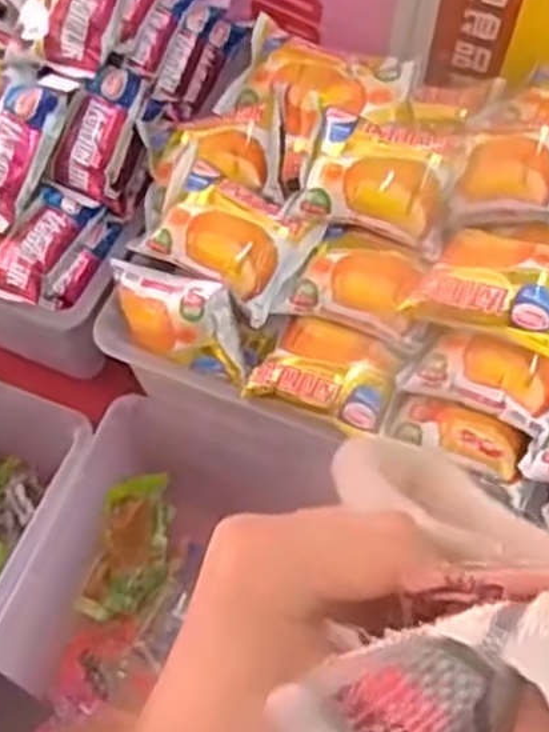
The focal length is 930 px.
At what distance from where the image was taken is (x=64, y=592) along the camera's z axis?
0.648 metres

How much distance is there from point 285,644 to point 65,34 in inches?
16.85

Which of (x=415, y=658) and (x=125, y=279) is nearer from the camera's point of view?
(x=415, y=658)

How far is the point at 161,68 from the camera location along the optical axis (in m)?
0.644

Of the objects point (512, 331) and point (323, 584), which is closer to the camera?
point (323, 584)

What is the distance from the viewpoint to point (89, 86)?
1.885ft

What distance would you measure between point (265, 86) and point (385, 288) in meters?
0.174

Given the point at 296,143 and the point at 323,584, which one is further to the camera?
the point at 296,143

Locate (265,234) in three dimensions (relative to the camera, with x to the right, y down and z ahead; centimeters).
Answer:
(-0.5, -7.9, 55.8)

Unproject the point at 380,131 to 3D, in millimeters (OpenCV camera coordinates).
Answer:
(61, -136, 537)

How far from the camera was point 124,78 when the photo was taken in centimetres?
58.0

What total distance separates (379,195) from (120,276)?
0.169 meters

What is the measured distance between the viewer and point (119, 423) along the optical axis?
0.671 meters

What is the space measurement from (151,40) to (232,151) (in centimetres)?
10.7

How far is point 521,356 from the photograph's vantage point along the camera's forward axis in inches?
20.70

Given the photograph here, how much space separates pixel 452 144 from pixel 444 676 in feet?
1.224

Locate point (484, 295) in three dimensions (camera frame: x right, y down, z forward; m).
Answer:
(0.113, -0.038, 0.503)

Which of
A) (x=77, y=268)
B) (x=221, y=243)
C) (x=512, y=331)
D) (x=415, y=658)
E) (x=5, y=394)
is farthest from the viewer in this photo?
(x=5, y=394)

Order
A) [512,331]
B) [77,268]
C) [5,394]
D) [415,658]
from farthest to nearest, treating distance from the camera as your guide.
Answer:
[5,394] > [77,268] > [512,331] > [415,658]

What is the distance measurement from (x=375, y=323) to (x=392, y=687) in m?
0.325

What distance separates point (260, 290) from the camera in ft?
1.835

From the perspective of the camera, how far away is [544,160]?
54.4cm

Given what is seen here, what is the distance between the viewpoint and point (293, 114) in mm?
595
